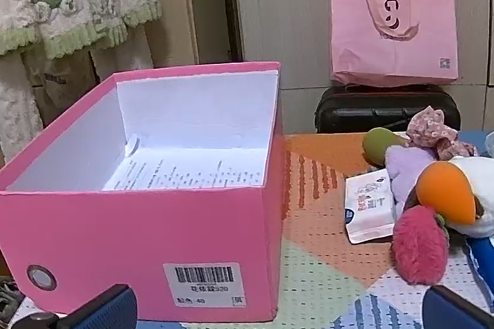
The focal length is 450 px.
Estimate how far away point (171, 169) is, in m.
0.504
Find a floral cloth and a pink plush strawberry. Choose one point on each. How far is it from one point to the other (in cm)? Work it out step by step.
Floral cloth: at (432, 127), depth ≈ 40.8 cm
Pink plush strawberry: at (420, 249), depth ≈ 30.2 cm
Offset in the image plane ≈ 11.2 cm
Depth offset = 40.8 - 30.2 = 10.6 cm
Distance = √(offset in the image plane² + depth offset²) = √(11.2² + 10.6²) = 15.4 cm
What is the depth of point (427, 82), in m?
1.024
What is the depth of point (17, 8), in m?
0.748
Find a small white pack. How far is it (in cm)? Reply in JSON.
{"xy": [369, 199], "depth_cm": 38.3}
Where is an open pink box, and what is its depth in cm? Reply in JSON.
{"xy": [157, 228], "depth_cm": 25.9}
